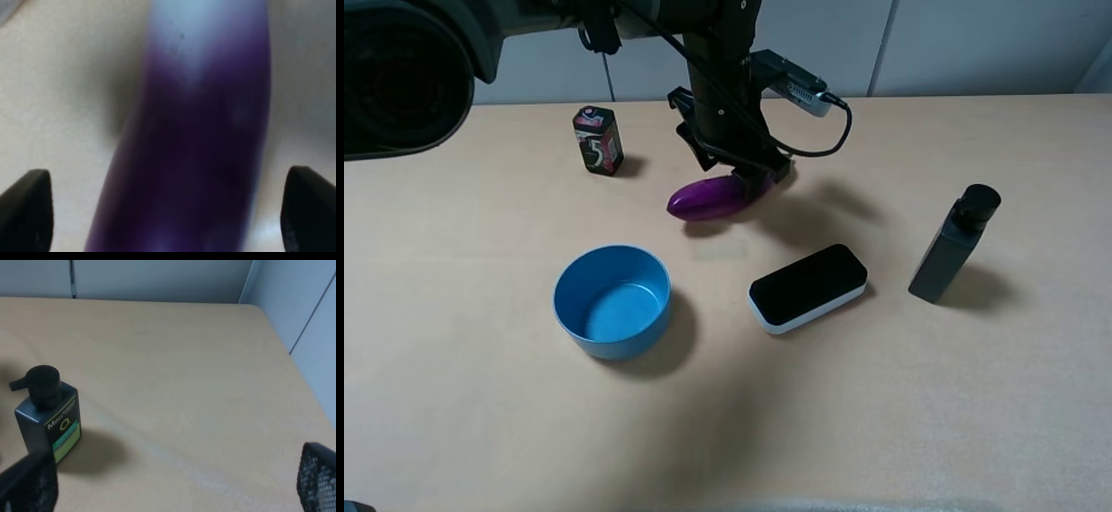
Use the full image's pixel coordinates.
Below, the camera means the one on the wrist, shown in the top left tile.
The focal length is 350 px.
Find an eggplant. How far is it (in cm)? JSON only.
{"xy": [206, 134], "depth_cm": 12.2}
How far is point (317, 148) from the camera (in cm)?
13.3
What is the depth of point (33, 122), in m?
0.14
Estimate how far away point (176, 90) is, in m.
0.12
